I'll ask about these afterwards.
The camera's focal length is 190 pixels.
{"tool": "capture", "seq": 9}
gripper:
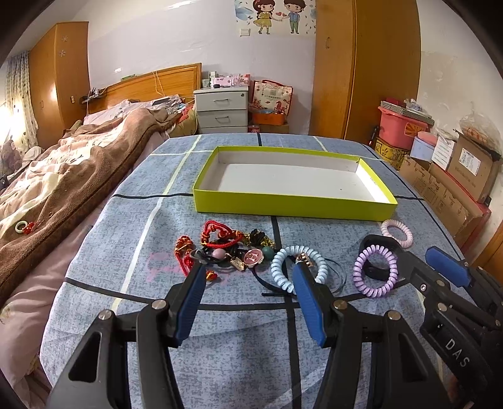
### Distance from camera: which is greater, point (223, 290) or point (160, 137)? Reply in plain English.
Point (160, 137) is more distant.

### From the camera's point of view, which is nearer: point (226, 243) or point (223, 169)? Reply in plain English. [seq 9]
Point (226, 243) is nearer.

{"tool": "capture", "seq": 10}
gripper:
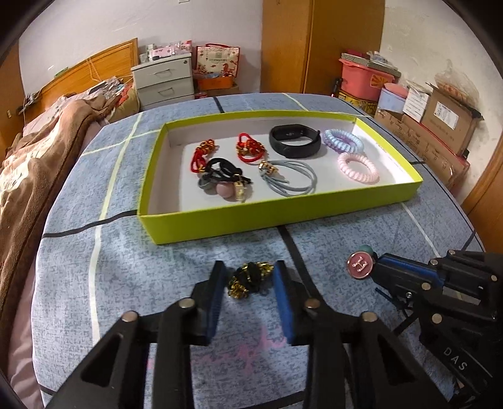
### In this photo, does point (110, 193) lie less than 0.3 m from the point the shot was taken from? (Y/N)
Y

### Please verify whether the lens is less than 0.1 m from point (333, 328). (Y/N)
Y

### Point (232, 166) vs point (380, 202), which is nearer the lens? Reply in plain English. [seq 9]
Should be point (380, 202).

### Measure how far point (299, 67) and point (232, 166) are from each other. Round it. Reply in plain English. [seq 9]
Close to 1.72 m.

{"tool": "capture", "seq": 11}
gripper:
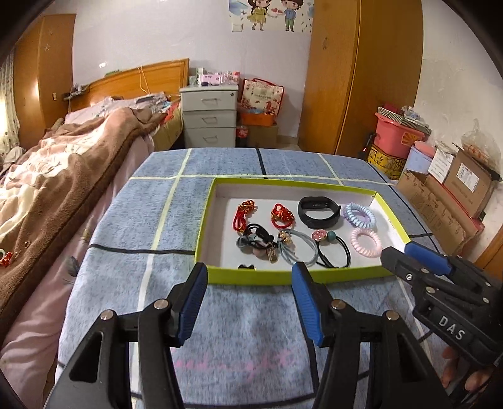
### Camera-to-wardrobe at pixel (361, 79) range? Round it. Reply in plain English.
That's 0.73 m.

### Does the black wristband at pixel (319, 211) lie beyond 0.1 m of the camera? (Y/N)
Y

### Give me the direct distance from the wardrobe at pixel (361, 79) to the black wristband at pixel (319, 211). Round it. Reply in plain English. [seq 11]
The distance is about 1.02 m.

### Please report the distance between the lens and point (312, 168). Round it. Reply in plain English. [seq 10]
Approximately 0.19 m.

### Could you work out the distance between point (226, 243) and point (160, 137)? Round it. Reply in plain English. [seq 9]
Around 0.83 m.

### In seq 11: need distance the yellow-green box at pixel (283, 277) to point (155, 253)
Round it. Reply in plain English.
It comes to 0.14 m.

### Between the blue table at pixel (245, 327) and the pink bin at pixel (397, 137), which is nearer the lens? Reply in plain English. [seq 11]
The blue table, I think.

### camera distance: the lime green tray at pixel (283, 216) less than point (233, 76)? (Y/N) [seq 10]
Y

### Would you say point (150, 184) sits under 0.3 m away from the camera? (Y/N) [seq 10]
Y

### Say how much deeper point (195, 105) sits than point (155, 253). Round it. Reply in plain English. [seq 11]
The gap is 0.92 m.

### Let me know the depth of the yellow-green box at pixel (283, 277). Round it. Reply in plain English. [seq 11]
About 0.17 m.

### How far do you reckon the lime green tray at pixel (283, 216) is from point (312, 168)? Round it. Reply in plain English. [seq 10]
Somewhere around 0.09 m.

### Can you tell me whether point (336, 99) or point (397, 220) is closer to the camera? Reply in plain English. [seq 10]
It looks like point (397, 220) is nearer.

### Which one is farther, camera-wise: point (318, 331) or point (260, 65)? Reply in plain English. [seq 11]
That's point (260, 65).

